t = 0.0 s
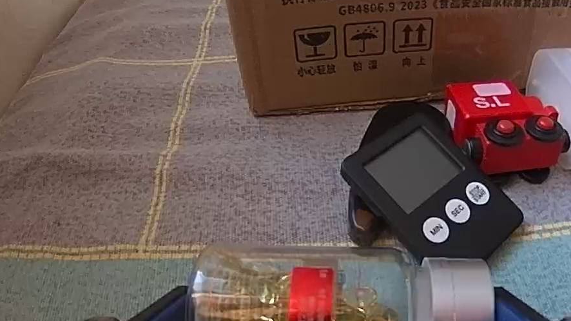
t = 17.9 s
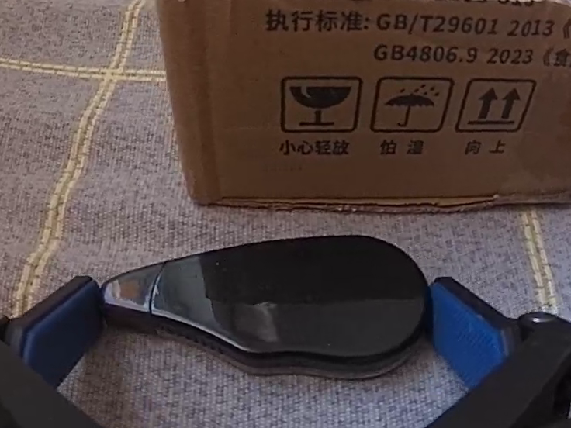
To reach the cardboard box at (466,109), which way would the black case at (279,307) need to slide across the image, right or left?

right

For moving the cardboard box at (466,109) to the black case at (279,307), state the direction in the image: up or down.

down

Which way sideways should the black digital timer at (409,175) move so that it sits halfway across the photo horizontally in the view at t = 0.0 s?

left

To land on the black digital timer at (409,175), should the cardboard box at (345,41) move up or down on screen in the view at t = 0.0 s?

down

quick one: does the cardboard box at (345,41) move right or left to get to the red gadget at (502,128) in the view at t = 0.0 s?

right

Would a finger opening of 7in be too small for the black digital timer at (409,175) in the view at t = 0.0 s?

No.

